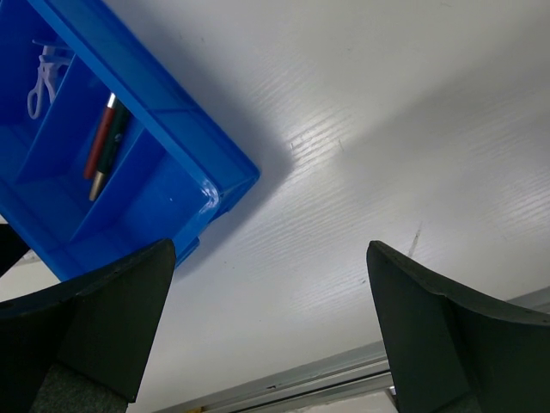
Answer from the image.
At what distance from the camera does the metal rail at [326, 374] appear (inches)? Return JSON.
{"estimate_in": 13.6}
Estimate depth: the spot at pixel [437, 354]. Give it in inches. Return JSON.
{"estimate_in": 3.1}
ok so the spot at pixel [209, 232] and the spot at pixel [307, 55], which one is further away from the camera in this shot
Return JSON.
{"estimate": "spot at pixel [209, 232]"}
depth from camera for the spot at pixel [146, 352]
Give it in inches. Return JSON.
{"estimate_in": 4.8}
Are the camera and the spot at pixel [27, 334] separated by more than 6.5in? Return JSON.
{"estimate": false}
